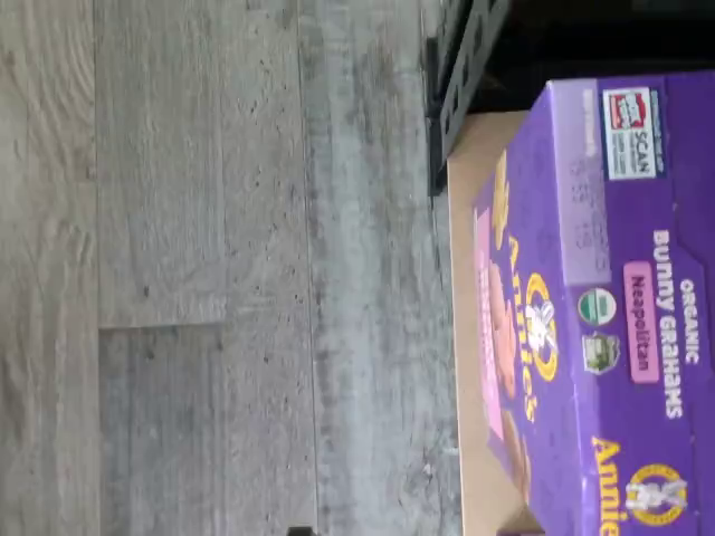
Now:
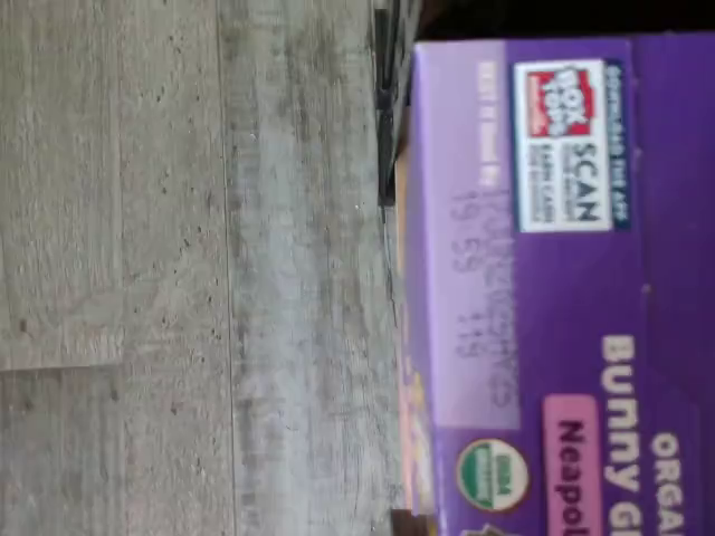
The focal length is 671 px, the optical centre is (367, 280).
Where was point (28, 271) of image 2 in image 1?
[150, 249]
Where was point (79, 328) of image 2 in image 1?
[191, 294]
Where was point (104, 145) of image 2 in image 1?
[209, 148]
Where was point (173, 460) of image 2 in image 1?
[266, 399]
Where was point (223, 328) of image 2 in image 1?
[305, 294]
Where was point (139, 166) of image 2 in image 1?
[236, 165]
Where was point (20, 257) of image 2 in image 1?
[143, 237]
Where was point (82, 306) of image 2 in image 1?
[192, 276]
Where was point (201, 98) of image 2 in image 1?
[286, 110]
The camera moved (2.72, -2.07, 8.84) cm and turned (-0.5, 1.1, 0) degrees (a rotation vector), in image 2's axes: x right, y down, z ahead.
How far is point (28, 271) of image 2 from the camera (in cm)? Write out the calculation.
Same point in image 1: (150, 249)
Lens distortion: small
Without the rotation = (150, 249) rotated by (0.5, -1.1, 0) degrees = (136, 243)
Parallax in x = 136 - 28 = 108 px
Pixels from centre = 136 - 367 = -231 px
Depth = (focal length × move right - pixels from centre × move ahead) / parallax = (671 × 2.72 - (-231) × 8.84) / 108 = (1825.12 - (-2042.04)) / 108 = 3867.16 / 108 = 35.8 cm
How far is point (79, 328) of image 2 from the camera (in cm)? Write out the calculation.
Same point in image 1: (191, 294)
Lens distortion: small
Without the rotation = (191, 294) rotated by (0.5, -1.1, 0) degrees = (177, 288)
Parallax in x = 177 - 79 = 98 px
Pixels from centre = 177 - 367 = -190 px
Depth = (focal length × move right - pixels from centre × move ahead) / parallax = (671 × 2.72 - (-190) × 8.84) / 98 = (1825.12 - (-1679.6)) / 98 = 3504.72 / 98 = 35.8 cm
